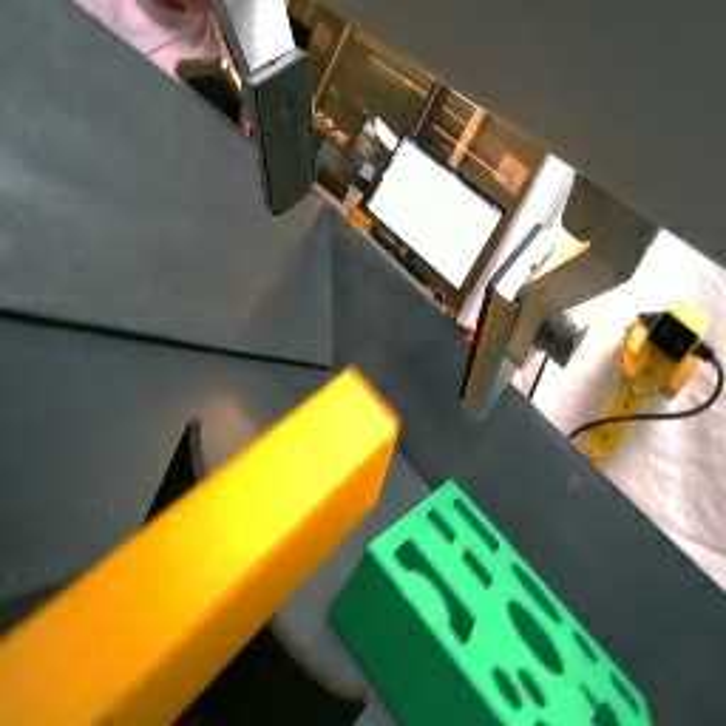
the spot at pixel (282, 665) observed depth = 18 cm
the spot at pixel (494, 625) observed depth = 32 cm
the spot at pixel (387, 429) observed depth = 18 cm
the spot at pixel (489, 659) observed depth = 28 cm
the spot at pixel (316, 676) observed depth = 17 cm
